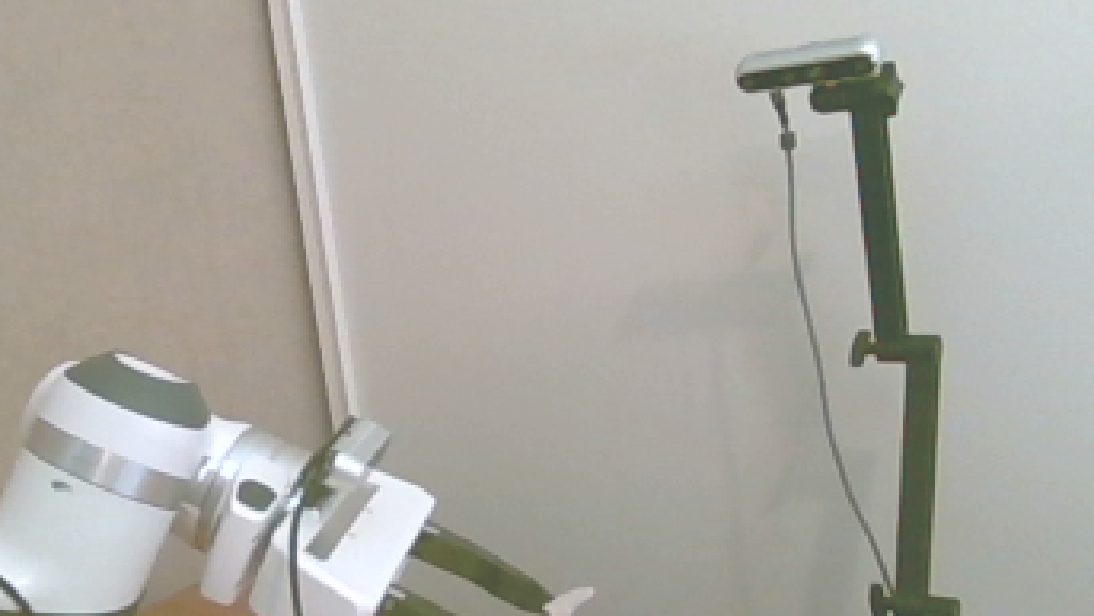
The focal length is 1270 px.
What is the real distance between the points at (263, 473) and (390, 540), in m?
0.092
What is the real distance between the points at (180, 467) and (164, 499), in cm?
2.0
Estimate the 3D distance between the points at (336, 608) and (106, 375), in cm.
18.3
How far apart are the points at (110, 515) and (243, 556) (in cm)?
8.3
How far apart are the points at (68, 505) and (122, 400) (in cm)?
6.5
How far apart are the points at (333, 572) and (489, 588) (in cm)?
14.8
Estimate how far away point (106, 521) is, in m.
0.700
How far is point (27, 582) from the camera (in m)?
0.689
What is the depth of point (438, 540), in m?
0.844
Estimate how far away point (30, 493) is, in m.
0.702
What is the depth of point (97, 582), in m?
0.704
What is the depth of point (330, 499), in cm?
82.4
